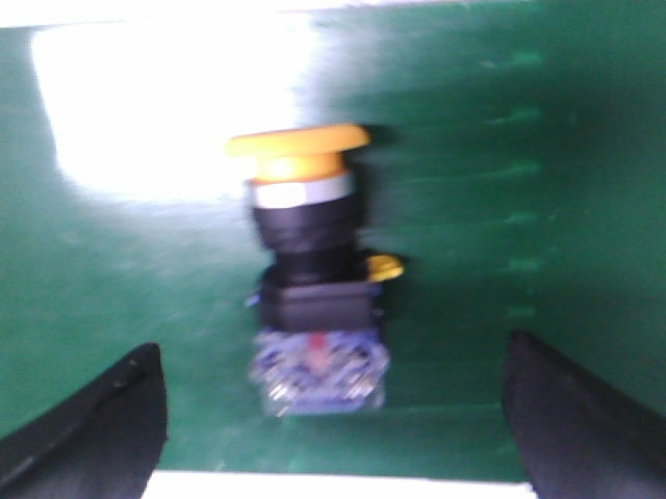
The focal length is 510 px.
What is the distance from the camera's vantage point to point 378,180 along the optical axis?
171mm

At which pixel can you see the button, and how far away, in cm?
(312, 269), 16.4 cm

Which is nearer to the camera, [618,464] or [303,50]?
[618,464]

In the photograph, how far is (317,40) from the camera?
164 mm

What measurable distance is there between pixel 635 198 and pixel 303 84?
11.4cm

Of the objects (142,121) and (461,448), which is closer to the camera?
(142,121)

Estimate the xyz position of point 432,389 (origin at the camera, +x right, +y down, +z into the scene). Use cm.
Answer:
(3.8, 5.6, 19.1)

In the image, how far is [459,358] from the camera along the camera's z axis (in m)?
0.188

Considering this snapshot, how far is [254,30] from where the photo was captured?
16.4 centimetres

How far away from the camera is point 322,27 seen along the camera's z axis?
0.163 meters

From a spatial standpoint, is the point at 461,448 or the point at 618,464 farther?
the point at 461,448

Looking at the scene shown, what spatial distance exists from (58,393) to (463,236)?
164 mm

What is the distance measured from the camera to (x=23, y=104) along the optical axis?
6.92 inches

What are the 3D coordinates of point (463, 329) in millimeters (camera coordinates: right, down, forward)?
(48, 33, 185)

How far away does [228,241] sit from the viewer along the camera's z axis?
0.596ft

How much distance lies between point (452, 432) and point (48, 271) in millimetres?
162

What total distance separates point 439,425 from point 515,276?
0.210ft

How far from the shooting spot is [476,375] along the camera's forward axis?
18.9 centimetres
